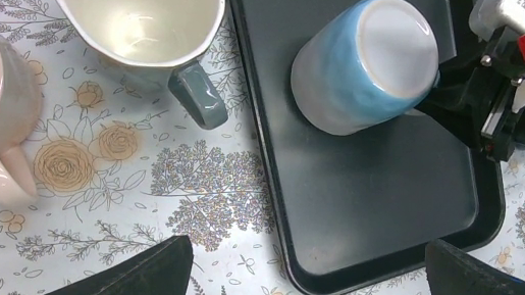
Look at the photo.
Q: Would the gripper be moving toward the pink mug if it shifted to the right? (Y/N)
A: N
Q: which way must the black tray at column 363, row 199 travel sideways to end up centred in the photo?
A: Left
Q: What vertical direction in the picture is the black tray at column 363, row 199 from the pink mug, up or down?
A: Down
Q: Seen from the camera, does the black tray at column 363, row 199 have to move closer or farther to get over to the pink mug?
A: Closer
